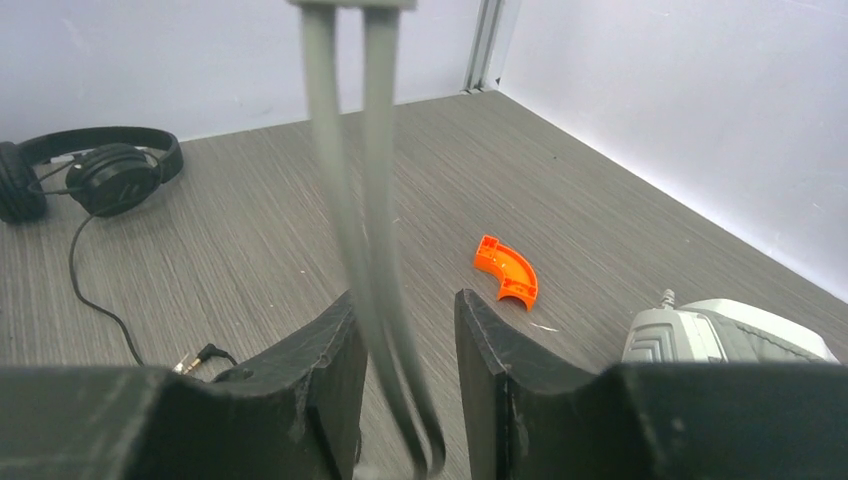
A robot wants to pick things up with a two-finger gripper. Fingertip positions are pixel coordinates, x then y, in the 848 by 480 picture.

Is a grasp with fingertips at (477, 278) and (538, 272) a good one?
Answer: Yes

